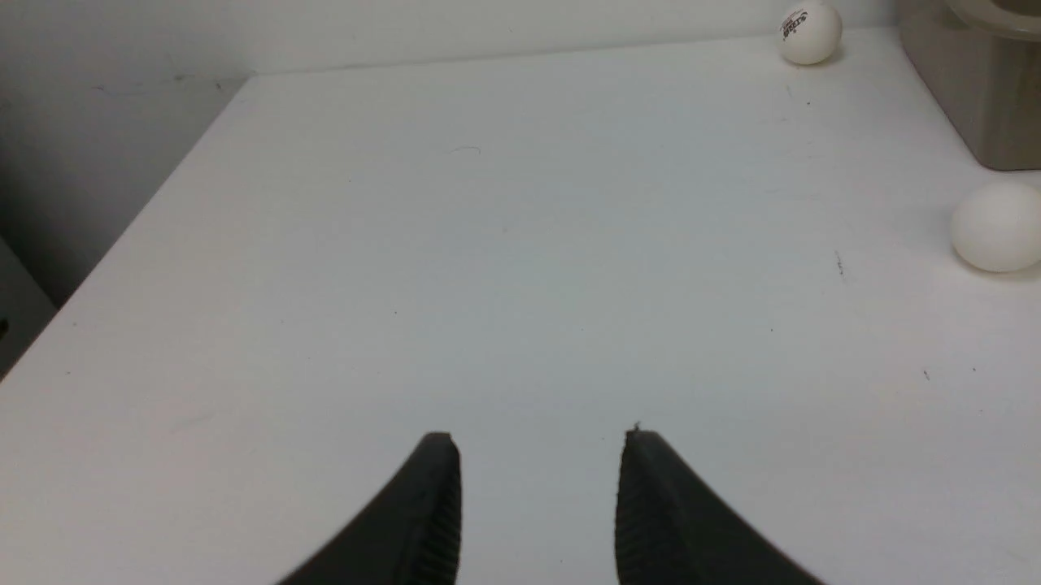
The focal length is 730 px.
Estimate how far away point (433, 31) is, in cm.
55.0
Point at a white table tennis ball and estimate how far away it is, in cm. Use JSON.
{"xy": [995, 224], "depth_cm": 31.6}
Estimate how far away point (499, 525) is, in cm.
27.0
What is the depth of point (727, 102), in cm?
47.3
